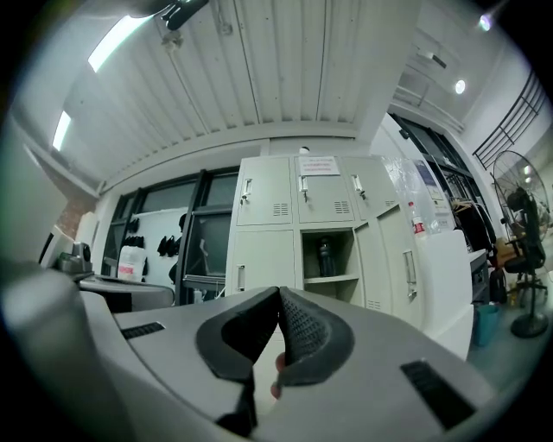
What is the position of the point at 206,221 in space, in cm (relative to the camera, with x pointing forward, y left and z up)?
(145.2, 85.8, -0.2)

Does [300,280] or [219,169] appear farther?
[219,169]

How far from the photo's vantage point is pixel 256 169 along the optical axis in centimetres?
75.3

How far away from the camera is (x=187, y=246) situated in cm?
133.7

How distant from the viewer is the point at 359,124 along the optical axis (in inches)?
54.93

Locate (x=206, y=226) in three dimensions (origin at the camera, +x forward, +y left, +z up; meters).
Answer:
(1.431, 0.858, -0.063)

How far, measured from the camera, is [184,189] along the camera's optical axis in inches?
68.94

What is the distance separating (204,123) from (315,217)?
2.004 meters

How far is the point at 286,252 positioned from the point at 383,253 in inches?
15.10

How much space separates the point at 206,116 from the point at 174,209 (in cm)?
140.0

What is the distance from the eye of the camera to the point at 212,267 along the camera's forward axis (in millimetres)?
1274

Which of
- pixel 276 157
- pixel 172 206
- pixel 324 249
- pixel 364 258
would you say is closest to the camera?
pixel 364 258

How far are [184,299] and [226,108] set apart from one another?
7.789 feet

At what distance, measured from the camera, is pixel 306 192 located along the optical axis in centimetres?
66.6

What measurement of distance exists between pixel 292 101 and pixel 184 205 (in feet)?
6.661

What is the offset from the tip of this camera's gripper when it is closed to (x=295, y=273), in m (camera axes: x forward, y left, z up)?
(0.414, -0.080, -0.164)

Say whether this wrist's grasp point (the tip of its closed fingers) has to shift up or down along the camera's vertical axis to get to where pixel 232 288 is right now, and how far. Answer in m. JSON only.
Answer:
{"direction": "down", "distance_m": 0.239}

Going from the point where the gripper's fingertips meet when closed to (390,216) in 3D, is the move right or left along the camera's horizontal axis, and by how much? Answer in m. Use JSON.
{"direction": "right", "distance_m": 0.405}

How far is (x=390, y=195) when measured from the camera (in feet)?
2.076

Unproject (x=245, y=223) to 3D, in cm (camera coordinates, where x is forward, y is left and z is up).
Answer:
(62.3, 15.9, -0.9)

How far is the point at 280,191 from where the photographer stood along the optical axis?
680 mm

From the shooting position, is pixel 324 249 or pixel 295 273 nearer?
pixel 295 273

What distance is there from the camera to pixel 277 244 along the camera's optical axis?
0.573 meters

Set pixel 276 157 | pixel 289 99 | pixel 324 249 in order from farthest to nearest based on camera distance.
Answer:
pixel 289 99, pixel 276 157, pixel 324 249

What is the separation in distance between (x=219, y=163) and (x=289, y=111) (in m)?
1.214

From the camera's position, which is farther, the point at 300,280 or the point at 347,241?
the point at 347,241

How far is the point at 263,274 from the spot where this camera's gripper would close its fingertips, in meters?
0.458
